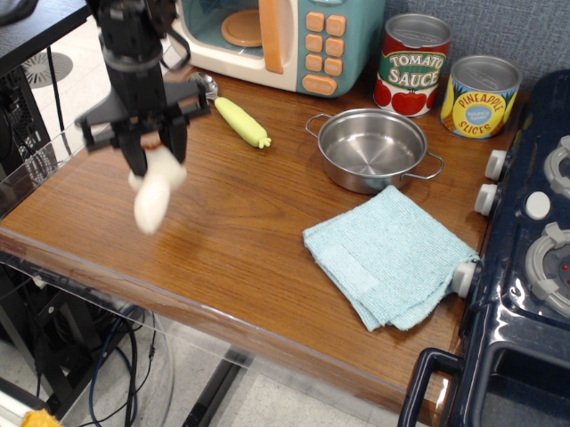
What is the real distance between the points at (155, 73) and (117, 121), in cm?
4.6
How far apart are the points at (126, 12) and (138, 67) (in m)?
0.035
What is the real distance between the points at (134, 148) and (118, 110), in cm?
3.1
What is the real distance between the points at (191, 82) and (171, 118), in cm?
3.2
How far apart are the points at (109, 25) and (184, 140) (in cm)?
11.4
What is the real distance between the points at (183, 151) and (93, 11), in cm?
13.3
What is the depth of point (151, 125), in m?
0.420
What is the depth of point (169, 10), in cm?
36.4
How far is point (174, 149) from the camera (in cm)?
44.2
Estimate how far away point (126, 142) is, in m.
0.406
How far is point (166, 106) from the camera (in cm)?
40.6
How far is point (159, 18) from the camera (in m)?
0.349
